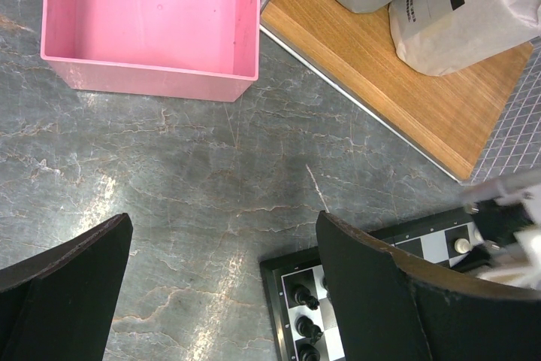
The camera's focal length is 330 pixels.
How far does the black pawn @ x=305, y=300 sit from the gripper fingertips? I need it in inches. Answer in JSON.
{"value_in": 7.7}

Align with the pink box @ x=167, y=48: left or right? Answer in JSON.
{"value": "left"}

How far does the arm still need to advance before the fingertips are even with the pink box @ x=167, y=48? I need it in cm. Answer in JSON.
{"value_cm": 20.6}

